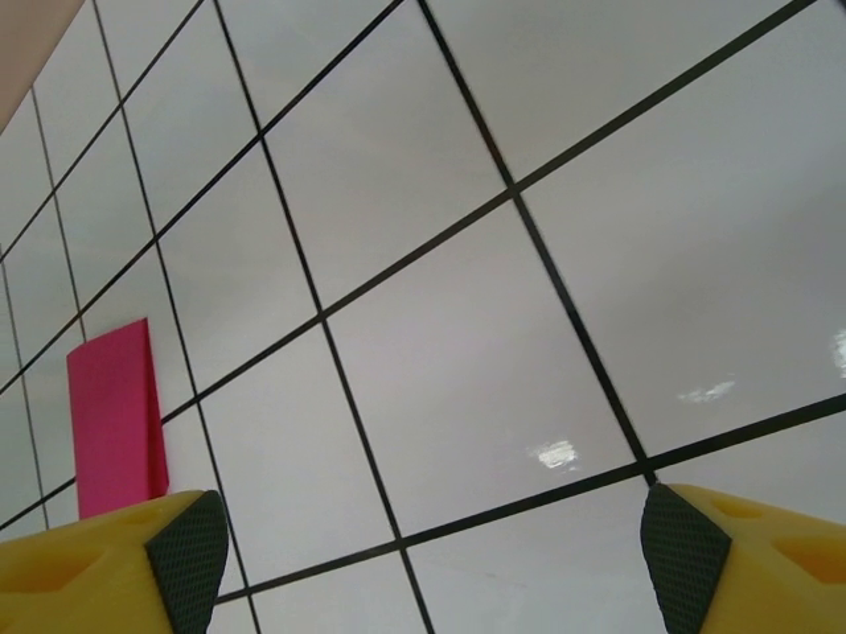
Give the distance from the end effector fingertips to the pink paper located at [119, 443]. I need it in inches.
Approx. 11.6 in
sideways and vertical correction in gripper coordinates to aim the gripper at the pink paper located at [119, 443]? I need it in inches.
Left: 7.4 in, down: 5.3 in
